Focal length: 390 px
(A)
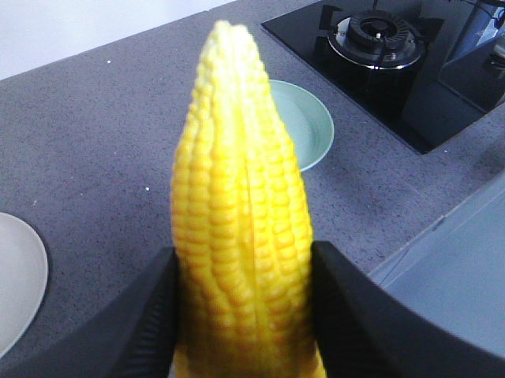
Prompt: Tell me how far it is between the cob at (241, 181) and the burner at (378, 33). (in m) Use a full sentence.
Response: Between the cob at (241, 181) and the burner at (378, 33), the distance is 0.720 metres.

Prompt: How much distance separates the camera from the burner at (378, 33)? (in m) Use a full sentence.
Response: In this image, the depth of the burner at (378, 33) is roughly 0.724 metres.

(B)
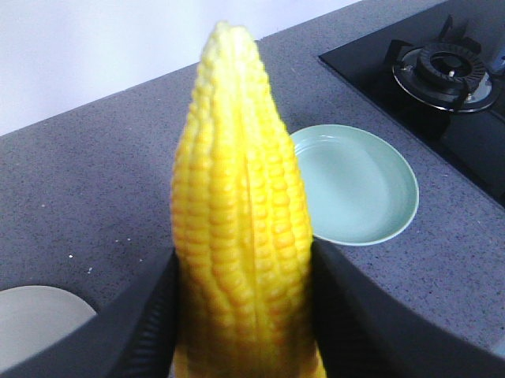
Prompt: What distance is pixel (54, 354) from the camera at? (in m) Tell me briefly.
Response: The camera sees pixel (54, 354) at a depth of 0.068 metres.

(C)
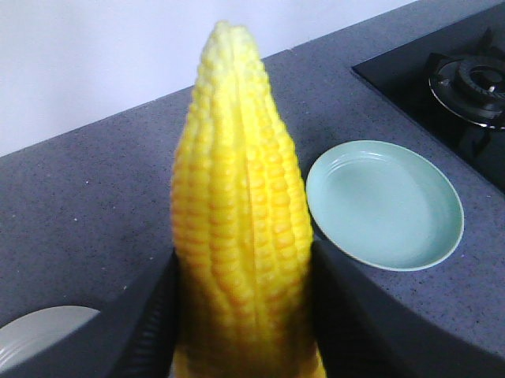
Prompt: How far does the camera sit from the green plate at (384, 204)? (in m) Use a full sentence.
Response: Looking through the camera, the green plate at (384, 204) is about 0.512 metres away.

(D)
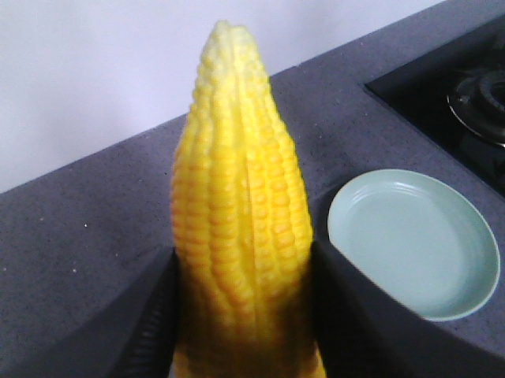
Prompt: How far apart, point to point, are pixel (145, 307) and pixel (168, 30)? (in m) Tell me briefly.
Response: From pixel (145, 307) to pixel (168, 30) it is 0.456 metres.

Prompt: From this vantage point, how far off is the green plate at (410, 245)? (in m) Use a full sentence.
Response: By my estimate, the green plate at (410, 245) is 0.470 metres from the camera.

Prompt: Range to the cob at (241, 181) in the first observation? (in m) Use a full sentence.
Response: The estimated depth of the cob at (241, 181) in the first observation from the camera is 0.099 metres.

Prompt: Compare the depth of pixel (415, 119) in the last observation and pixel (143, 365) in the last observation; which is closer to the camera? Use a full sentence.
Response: Out of pixel (415, 119) in the last observation and pixel (143, 365) in the last observation, closest to the camera is pixel (143, 365) in the last observation.

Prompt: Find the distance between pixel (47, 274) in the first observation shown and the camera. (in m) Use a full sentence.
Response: Pixel (47, 274) in the first observation shown sits 0.456 metres from the camera.

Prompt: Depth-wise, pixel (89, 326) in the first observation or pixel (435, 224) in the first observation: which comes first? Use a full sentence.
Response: Between pixel (435, 224) in the first observation and pixel (89, 326) in the first observation, the nearer to the camera turns out to be pixel (89, 326) in the first observation.

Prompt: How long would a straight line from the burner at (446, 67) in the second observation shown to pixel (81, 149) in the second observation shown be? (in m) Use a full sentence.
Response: The straight-line distance between the burner at (446, 67) in the second observation shown and pixel (81, 149) in the second observation shown is 0.591 metres.

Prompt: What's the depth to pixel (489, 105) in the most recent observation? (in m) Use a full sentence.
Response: The camera sees pixel (489, 105) in the most recent observation at a depth of 0.585 metres.

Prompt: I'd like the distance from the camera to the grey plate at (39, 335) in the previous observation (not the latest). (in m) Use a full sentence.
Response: Seen from the camera, the grey plate at (39, 335) in the previous observation (not the latest) lies at a depth of 0.401 metres.

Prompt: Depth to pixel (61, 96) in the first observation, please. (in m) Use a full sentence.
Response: Relative to the camera, pixel (61, 96) in the first observation sits at a depth of 0.629 metres.

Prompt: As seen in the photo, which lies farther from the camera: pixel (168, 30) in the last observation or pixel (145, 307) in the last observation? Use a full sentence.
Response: Seen from the camera, of pixel (168, 30) in the last observation and pixel (145, 307) in the last observation the further one is pixel (168, 30) in the last observation.

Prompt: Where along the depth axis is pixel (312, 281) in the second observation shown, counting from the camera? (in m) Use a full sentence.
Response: Along the camera's viewing axis, pixel (312, 281) in the second observation shown is 0.109 metres out.

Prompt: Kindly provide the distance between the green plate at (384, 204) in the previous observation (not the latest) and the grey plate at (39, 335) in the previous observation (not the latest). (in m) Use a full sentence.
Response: The green plate at (384, 204) in the previous observation (not the latest) and the grey plate at (39, 335) in the previous observation (not the latest) sit about 0.424 metres from each other.

